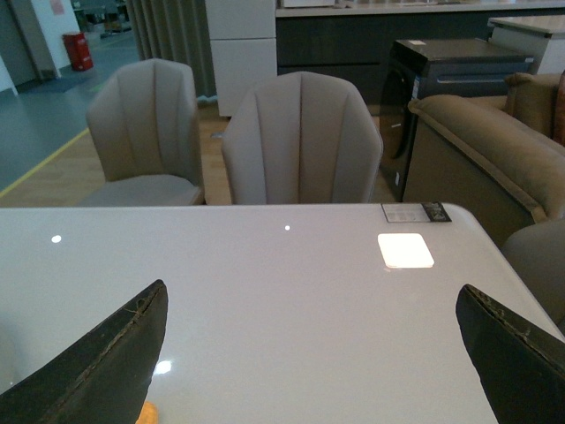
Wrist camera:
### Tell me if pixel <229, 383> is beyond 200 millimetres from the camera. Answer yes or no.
yes

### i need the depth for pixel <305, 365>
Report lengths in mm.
491 millimetres

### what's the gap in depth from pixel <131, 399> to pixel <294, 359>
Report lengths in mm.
418 millimetres

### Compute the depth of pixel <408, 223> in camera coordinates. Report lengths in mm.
785 millimetres

